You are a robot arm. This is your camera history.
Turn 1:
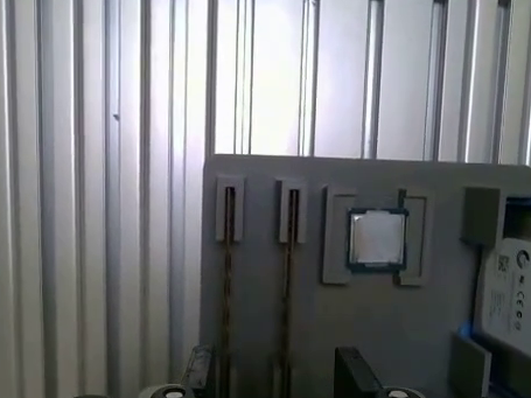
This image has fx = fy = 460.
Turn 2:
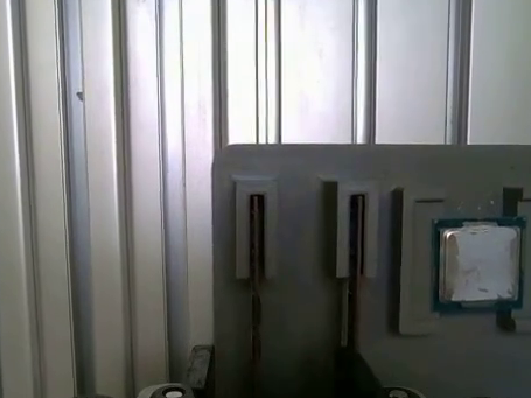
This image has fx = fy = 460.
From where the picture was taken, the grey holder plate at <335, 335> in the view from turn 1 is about 0.284 m away.
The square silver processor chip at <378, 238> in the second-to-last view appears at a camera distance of 0.273 m.
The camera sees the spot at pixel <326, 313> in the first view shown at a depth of 0.283 m.
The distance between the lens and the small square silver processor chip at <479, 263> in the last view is 0.179 m.
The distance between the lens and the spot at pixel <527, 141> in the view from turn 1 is 0.298 m.
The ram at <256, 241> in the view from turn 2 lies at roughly 0.165 m from the camera.
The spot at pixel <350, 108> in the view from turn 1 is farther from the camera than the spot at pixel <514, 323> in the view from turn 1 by 0.039 m.
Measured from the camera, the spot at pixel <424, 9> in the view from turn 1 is 0.290 m away.
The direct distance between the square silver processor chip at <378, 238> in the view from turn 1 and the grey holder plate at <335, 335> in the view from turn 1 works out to 0.066 m.
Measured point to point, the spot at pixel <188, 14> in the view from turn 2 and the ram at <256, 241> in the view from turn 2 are 0.096 m apart.
